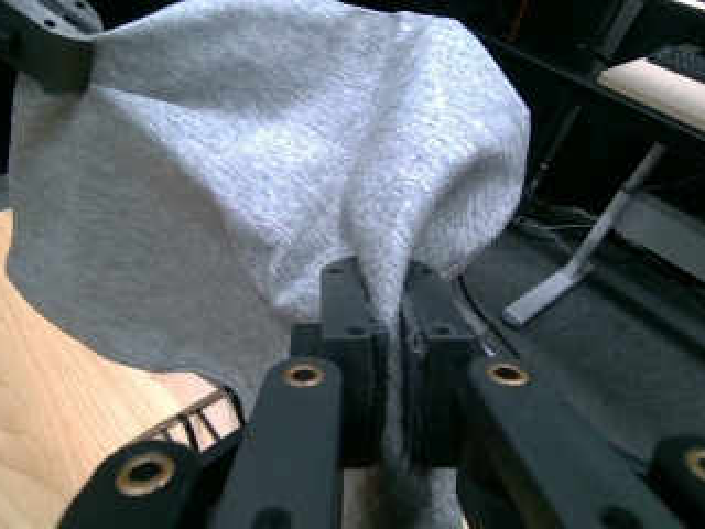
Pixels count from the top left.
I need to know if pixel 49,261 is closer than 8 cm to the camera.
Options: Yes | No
No
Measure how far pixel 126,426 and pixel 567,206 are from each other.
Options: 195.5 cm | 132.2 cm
195.5 cm
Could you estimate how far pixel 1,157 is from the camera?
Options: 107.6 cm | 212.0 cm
107.6 cm
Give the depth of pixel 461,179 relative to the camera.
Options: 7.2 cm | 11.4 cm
11.4 cm
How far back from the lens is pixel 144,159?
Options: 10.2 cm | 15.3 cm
15.3 cm
